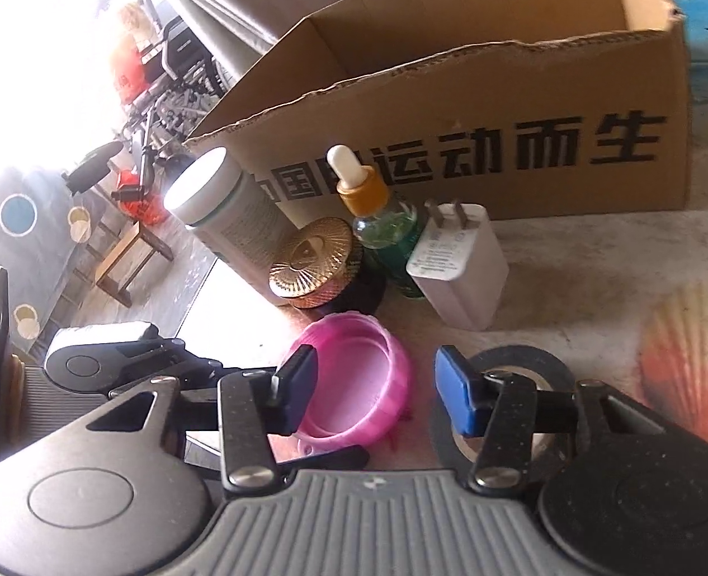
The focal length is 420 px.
1. Is the spot at (666, 118) further away from the camera than the spot at (158, 444)?
yes
2. Find the black tape roll. Give the pixel, then the depth in millimetres. If it isn't there, say "can't see it".
(533, 359), 175 mm
3. How far is the spot at (343, 336) from me, looking through this camera in millimetres? No need to be exact.
228 mm
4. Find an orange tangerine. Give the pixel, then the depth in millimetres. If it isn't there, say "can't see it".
can't see it
